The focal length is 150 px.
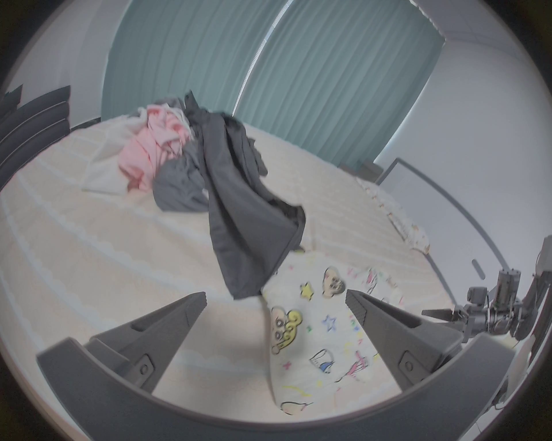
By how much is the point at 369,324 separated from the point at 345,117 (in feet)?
5.814

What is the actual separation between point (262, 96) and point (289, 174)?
111.9cm

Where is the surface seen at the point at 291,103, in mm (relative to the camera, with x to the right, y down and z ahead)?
(151, -1094, 1165)

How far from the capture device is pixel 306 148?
149.0 centimetres

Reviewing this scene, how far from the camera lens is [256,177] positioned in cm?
25.6

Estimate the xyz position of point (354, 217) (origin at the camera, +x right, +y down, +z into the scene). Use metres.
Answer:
(0.318, -0.014, 0.549)

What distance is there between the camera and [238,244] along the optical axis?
21.2 cm

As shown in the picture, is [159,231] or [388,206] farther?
[388,206]

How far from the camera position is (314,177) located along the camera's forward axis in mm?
669

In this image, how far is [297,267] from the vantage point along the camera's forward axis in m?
0.188

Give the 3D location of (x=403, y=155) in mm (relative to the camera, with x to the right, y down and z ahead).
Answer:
(1359, -689, 1191)

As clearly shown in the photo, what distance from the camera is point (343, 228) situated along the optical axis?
0.429 m

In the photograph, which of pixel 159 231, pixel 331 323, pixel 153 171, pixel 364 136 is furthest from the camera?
pixel 364 136

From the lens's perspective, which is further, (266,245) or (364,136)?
(364,136)

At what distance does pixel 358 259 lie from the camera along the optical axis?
0.345m

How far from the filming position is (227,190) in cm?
19.8

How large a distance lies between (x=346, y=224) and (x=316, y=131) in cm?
131.6

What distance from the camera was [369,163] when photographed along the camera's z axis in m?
1.557

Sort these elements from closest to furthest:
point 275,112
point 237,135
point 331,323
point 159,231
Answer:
point 331,323
point 159,231
point 237,135
point 275,112

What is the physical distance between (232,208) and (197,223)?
0.238ft

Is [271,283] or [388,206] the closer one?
[271,283]

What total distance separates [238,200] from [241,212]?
0.018 metres

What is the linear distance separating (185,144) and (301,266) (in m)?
0.328
